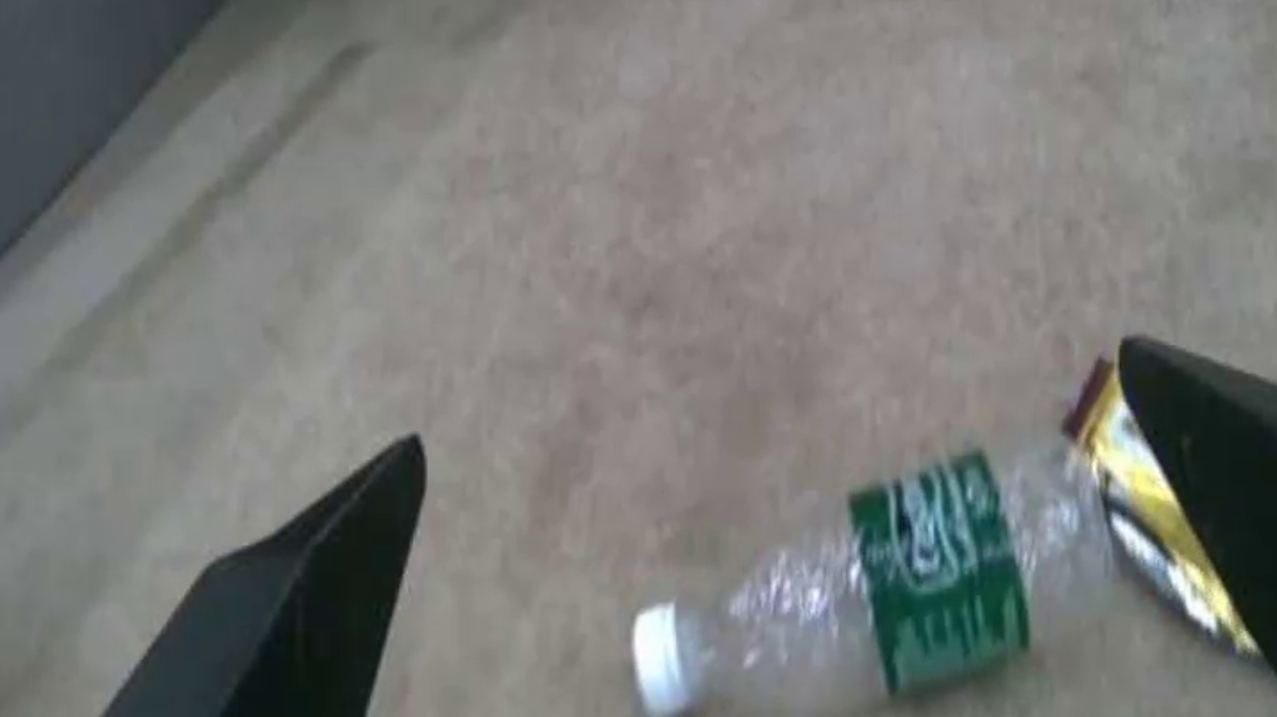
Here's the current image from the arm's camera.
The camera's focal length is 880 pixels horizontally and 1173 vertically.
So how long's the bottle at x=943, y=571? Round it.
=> 18 cm
